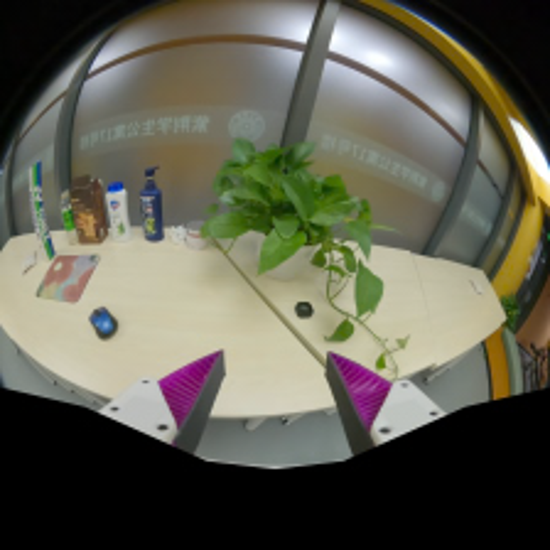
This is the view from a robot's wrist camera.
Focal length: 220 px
* **depth reading for pixel (x=141, y=192) (m):** 0.516
* **nearest to cam (pixel (x=239, y=178)|pixel (x=197, y=217)):** pixel (x=239, y=178)
* **farther object (pixel (x=190, y=217) | pixel (x=160, y=369)):** pixel (x=190, y=217)
* **point-to-point distance pixel (x=212, y=342)–pixel (x=190, y=217) (m):** 0.569
